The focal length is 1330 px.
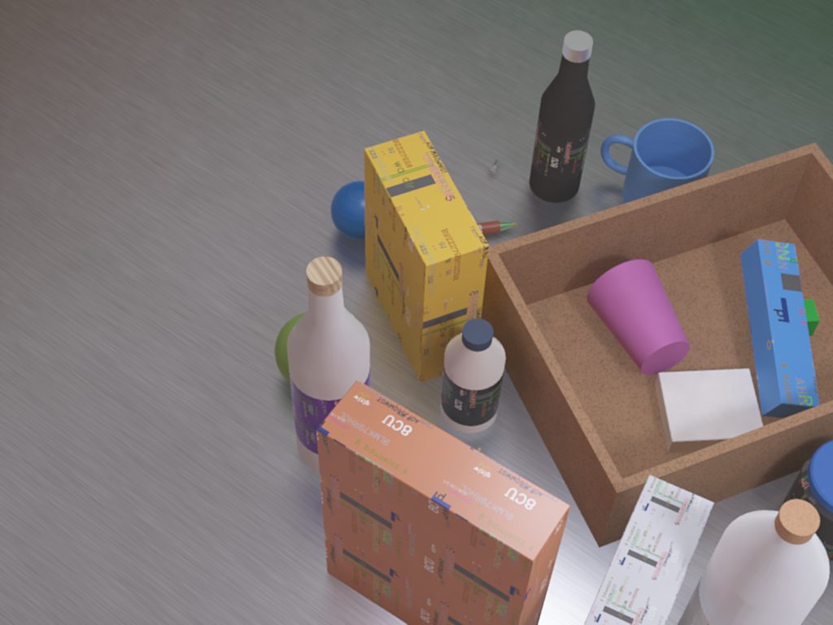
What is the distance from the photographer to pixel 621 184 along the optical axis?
1.579 meters

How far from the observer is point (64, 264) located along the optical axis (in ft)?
4.899

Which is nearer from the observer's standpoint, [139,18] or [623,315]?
[623,315]

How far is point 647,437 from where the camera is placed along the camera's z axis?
1383mm

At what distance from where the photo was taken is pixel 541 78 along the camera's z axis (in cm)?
167.3

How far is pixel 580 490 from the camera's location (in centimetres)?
131.4

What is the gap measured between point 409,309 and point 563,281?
0.665ft

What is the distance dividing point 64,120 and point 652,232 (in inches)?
28.29

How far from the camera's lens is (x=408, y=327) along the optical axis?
1.383 meters

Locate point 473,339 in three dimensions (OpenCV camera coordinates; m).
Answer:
(0.055, 0.026, 1.274)

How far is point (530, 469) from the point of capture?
1362 mm

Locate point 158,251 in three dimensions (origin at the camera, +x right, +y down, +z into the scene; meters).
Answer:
(-0.293, -0.070, 1.507)

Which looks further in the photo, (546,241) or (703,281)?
(703,281)

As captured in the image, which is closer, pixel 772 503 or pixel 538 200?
pixel 772 503

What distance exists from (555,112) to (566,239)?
5.84 inches

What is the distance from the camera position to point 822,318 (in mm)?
1473

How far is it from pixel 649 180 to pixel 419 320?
13.50 inches
